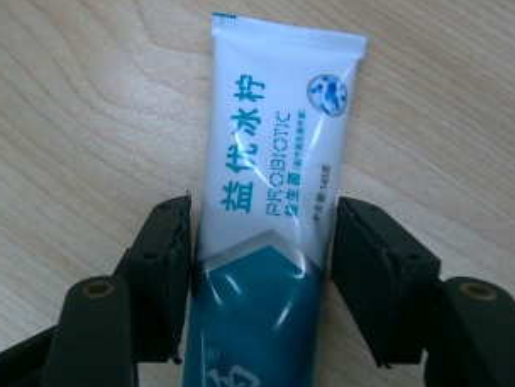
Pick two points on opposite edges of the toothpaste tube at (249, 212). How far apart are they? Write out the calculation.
Physical size ≈ 3.1 cm
Opposite edges: (201, 208), (332, 220)
Size in pixels = √((332 − 201)² + (220 − 208)²) = 132 px
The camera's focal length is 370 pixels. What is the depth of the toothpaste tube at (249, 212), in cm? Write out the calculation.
Depth = focal length × physical size ÷ size in pixels = 370 × 3.1 ÷ 132 = 8.7 cm
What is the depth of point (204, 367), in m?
0.09
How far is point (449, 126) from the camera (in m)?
0.11
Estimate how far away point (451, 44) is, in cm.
11.4
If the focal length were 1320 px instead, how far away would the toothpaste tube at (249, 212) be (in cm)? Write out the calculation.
Depth = focal length × physical size ÷ size in pixels = 1320 × 3.1 ÷ 132 = 31.0 cm
